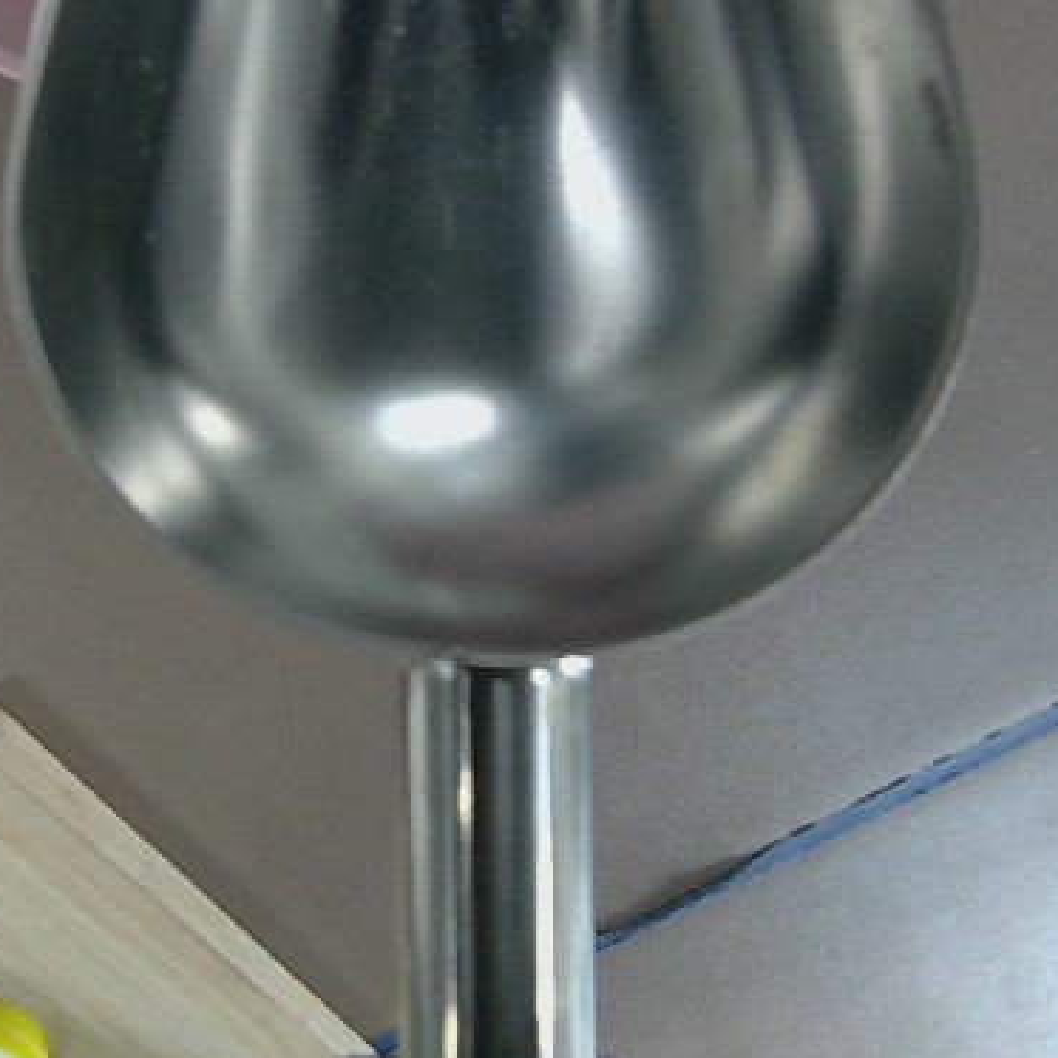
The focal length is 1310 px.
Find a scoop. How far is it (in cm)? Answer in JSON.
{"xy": [489, 191], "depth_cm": 11.1}
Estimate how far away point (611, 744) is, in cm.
39.2
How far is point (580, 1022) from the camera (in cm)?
10.8
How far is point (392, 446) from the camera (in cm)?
11.2
